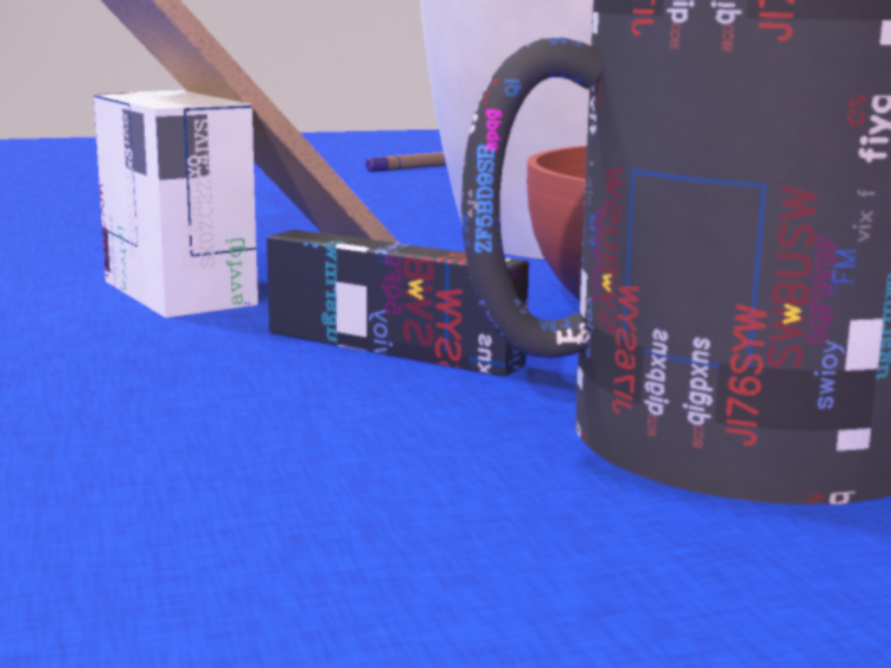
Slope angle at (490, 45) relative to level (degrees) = 82 degrees
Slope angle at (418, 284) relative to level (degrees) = 90 degrees
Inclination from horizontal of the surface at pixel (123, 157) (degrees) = 90 degrees
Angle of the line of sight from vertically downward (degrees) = 74 degrees
